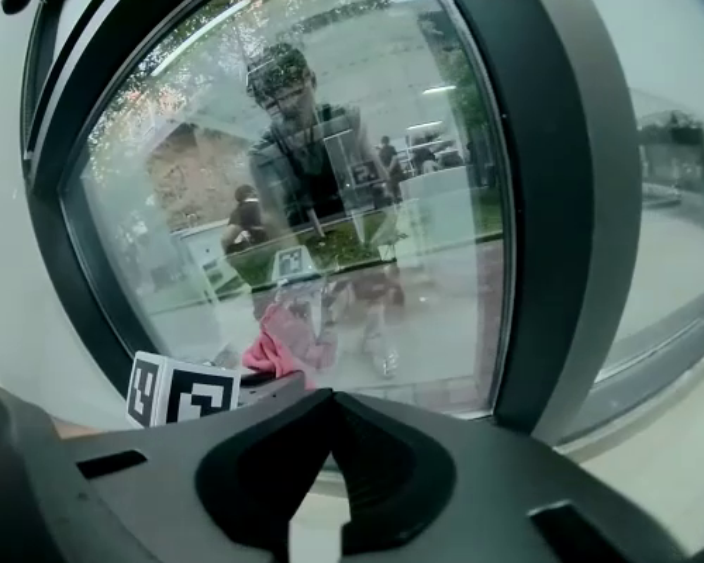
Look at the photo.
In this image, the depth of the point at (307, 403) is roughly 3.3 inches.
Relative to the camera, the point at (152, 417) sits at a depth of 3.8 inches.
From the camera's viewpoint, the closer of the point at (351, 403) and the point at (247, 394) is the point at (351, 403).
